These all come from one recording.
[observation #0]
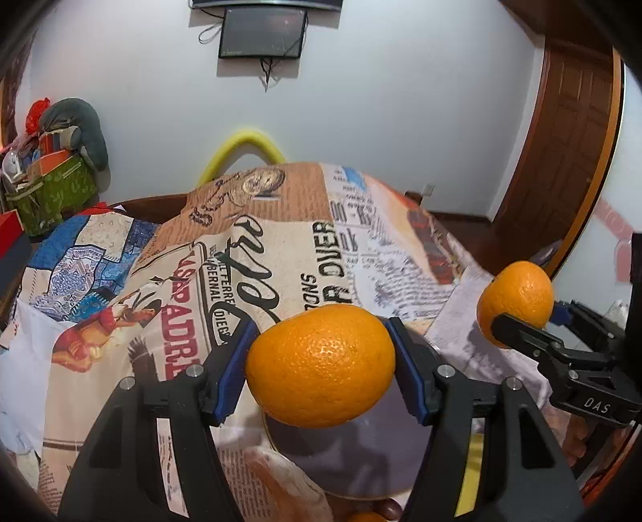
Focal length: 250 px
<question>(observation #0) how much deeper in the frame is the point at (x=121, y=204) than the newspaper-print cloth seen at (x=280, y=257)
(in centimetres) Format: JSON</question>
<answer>{"result_cm": 27.1}</answer>
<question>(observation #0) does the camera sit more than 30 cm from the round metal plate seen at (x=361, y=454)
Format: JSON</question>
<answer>{"result": false}</answer>
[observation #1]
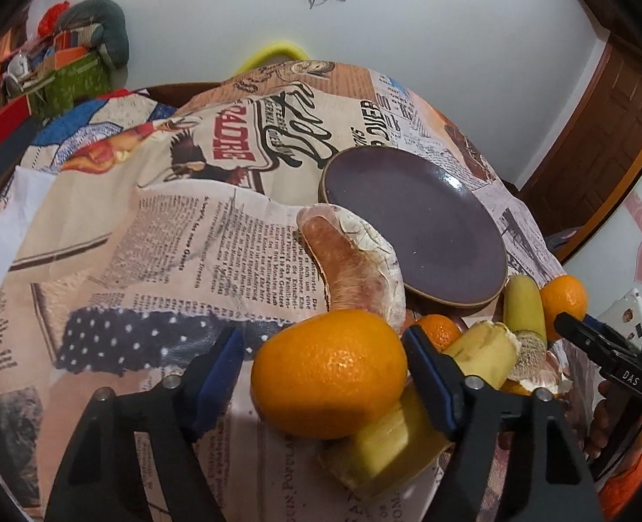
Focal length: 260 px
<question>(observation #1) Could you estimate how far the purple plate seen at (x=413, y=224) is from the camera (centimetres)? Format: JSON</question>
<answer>{"result_cm": 22.8}</answer>
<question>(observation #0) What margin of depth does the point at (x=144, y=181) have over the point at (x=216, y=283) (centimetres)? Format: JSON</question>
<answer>{"result_cm": 83.7}</answer>
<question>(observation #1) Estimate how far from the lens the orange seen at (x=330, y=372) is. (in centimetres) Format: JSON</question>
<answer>{"result_cm": 7.8}</answer>
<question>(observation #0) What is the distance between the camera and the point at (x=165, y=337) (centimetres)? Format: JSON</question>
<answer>{"result_cm": 21.7}</answer>
